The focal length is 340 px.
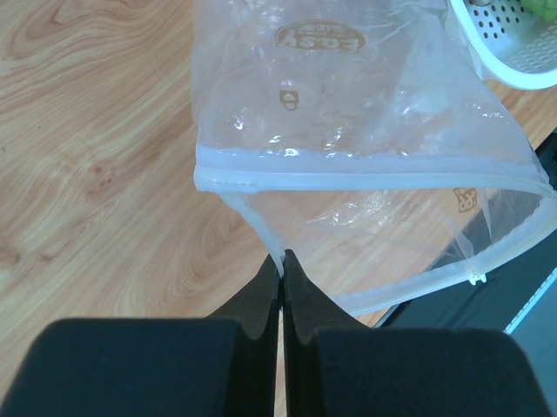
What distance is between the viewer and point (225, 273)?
29.5cm

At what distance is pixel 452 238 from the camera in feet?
1.153

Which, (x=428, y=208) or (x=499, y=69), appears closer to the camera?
(x=499, y=69)

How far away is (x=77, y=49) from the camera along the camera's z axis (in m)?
0.248

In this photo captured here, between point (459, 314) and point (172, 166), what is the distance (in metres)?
0.327

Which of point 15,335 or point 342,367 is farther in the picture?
point 15,335

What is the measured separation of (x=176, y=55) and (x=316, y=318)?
0.844 ft

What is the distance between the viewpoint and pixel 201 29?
268mm

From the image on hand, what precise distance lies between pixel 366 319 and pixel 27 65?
35.4 cm

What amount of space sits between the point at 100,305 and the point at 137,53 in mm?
201

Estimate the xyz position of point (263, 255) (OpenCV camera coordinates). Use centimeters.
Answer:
(-1.9, 4.0, 30.3)

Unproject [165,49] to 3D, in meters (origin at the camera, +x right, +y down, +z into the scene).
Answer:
(-0.093, -0.127, 0.264)

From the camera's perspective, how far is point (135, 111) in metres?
0.263

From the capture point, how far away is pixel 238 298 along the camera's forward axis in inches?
3.58

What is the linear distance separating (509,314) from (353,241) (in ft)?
0.708

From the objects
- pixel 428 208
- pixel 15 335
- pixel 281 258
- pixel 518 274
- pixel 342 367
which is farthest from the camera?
pixel 518 274

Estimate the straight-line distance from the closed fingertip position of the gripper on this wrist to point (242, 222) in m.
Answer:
0.151

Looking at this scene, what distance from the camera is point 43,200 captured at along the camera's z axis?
9.94 inches

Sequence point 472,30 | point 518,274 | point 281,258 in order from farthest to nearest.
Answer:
point 518,274
point 472,30
point 281,258

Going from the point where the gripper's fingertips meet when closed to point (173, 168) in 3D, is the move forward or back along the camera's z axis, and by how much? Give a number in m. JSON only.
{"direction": "forward", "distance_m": 0.126}

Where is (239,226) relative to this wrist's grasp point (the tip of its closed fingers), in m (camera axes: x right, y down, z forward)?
(-0.037, -0.007, 0.145)

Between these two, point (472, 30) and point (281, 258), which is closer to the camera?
point (281, 258)

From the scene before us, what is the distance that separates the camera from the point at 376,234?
330 millimetres

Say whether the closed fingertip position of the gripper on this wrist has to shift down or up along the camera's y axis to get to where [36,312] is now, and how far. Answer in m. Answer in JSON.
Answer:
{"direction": "down", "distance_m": 0.058}

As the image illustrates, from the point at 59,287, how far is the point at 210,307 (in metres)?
0.118

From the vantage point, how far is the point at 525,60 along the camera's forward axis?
0.309 m

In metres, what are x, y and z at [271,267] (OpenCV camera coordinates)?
(-0.004, 0.020, 0.120)
